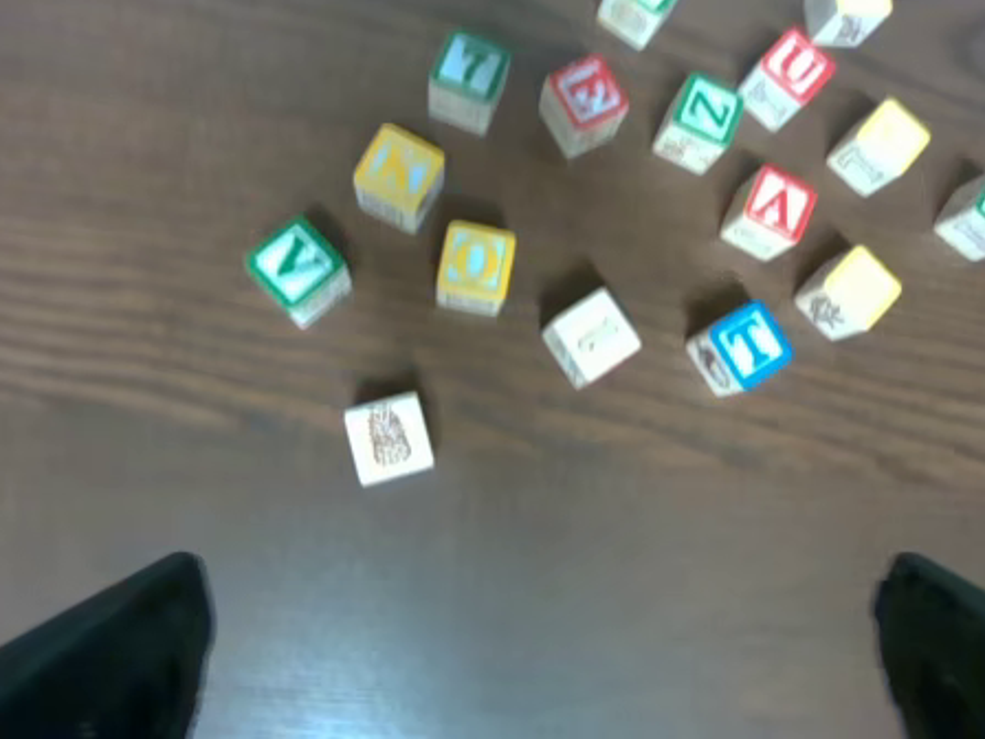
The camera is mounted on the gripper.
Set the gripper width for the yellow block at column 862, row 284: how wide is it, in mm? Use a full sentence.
Width-wise, the yellow block at column 862, row 284 comes in at 31 millimetres.

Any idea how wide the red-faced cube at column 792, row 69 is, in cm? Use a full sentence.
For the red-faced cube at column 792, row 69, the width is 3.0 centimetres.

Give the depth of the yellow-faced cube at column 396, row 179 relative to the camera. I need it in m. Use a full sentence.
In camera coordinates, the yellow-faced cube at column 396, row 179 has a depth of 0.307 metres.

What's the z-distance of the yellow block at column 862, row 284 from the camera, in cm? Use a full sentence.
From the viewpoint of this photo, the yellow block at column 862, row 284 is 33.3 centimetres away.

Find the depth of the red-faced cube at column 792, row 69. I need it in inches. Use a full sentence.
The red-faced cube at column 792, row 69 lies at roughly 13.7 inches from the camera.

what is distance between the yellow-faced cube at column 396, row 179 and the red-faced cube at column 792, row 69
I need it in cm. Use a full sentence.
Between the yellow-faced cube at column 396, row 179 and the red-faced cube at column 792, row 69, the distance is 20.0 centimetres.

